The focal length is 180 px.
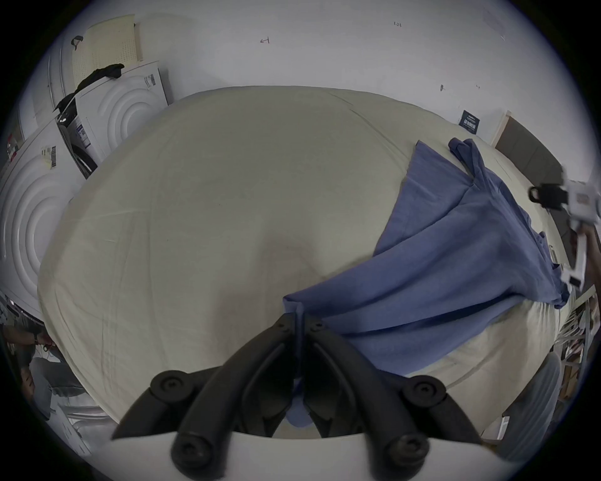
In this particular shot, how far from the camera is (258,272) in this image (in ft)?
0.447

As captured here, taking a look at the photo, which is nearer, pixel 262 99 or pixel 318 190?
pixel 318 190

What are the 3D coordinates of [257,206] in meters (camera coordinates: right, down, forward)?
(-0.044, -0.035, 0.173)

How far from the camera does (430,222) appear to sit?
17.1 centimetres

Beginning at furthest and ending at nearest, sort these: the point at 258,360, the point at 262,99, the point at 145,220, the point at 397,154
1. the point at 262,99
2. the point at 397,154
3. the point at 145,220
4. the point at 258,360

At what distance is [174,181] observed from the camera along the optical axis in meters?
0.199

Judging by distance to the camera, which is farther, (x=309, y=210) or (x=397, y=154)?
(x=397, y=154)

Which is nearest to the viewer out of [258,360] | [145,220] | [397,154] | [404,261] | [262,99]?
[258,360]

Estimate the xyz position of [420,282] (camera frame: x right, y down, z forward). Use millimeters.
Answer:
(111, 38, 138)

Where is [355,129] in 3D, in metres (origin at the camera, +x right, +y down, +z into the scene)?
(0.104, -0.214, 0.286)

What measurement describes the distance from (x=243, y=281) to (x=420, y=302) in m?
0.153

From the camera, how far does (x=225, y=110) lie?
0.366 metres

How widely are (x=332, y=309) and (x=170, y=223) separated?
0.610 feet

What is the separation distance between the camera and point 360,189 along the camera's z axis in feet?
0.624

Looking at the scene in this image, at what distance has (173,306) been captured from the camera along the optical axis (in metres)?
0.116

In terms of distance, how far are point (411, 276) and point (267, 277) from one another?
0.127m

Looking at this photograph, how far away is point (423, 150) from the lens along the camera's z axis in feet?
0.836

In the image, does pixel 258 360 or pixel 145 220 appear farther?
pixel 145 220

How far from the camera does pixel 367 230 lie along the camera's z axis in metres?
0.160

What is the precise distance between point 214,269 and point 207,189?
0.352ft

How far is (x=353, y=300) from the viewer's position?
0.131 meters

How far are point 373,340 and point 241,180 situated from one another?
0.691 ft

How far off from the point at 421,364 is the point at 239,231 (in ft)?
0.659
